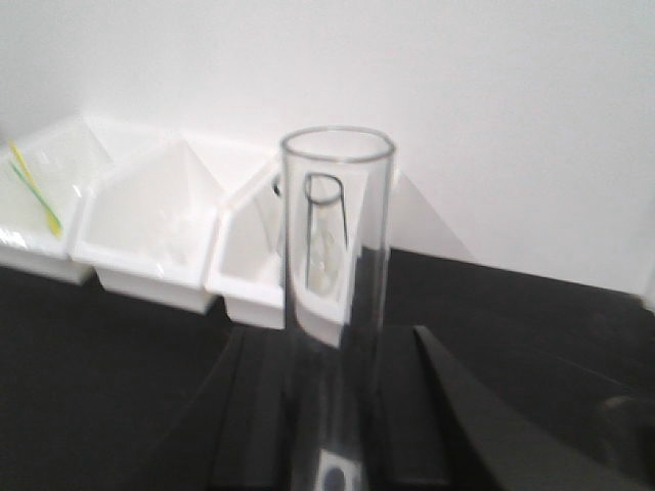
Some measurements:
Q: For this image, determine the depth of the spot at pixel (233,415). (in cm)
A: I'd say 8.6 cm.
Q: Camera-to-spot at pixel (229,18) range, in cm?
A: The camera is 61.0 cm from the spot at pixel (229,18).
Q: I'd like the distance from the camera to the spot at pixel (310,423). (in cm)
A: 9.1 cm.
